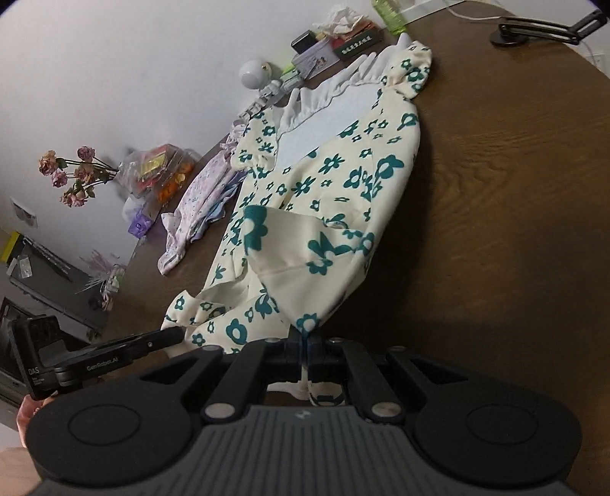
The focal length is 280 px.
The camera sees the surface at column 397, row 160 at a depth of 0.199 m.
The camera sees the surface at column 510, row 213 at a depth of 0.153 m.
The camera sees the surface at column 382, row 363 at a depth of 0.084 m.
